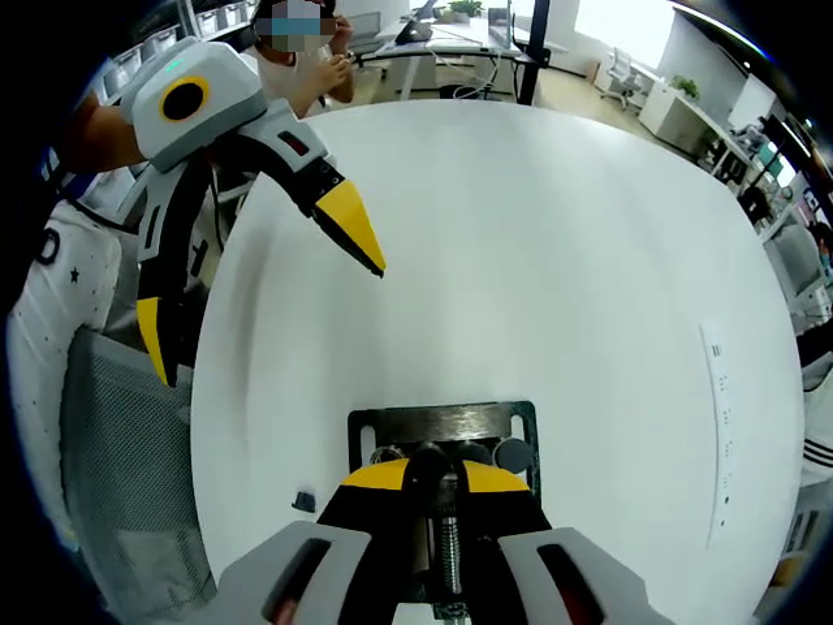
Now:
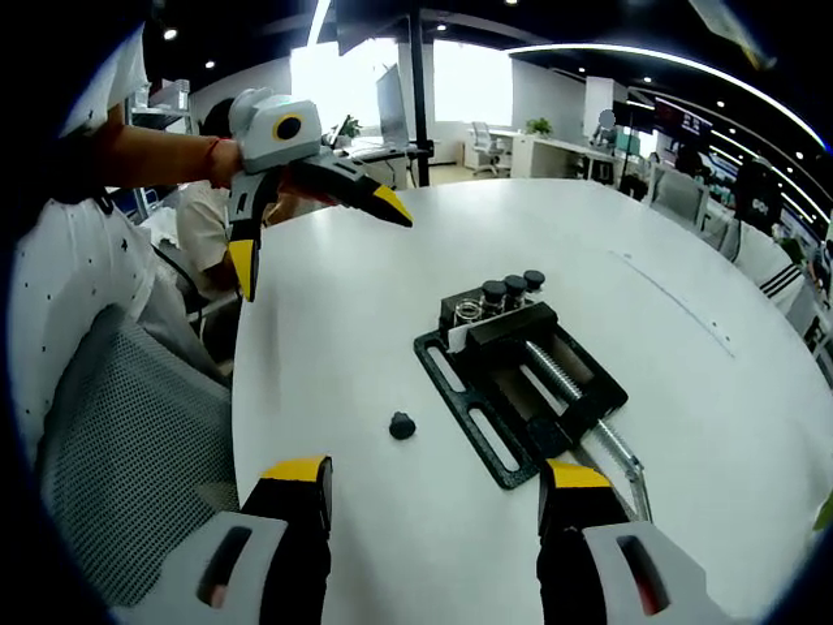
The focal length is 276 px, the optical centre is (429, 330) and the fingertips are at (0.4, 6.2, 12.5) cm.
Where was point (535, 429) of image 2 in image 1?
[415, 585]
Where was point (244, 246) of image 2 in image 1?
[149, 309]
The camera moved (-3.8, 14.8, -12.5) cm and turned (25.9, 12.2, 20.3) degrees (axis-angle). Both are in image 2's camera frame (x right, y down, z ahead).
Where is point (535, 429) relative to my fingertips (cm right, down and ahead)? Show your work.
Same point in image 1: (415, 585)
Lens distortion: too large to triangulate
Estimated depth ≈ 16.5 cm
Right of the camera ≈ 7.0 cm
Down from the camera ≈ 6.5 cm
From the fingertips = (right, down, depth) - fingertips = (7.0, 6.5, 16.5) - (0.4, 6.2, 12.5) = (6.6, 0.3, 4.0) cm
Between the fingers? no
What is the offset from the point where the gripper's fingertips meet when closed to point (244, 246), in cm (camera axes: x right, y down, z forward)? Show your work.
Same point in image 1: (149, 309)
Lens distortion: too large to triangulate
Estimated depth ≈ 16.8 cm
Right of the camera ≈ -14.1 cm
Down from the camera ≈ -6.4 cm
From the fingertips = (right, down, depth) - fingertips = (-14.1, -6.4, 16.8) - (0.4, 6.2, 12.5) = (-14.5, -12.6, 4.3) cm
Between the fingers? no
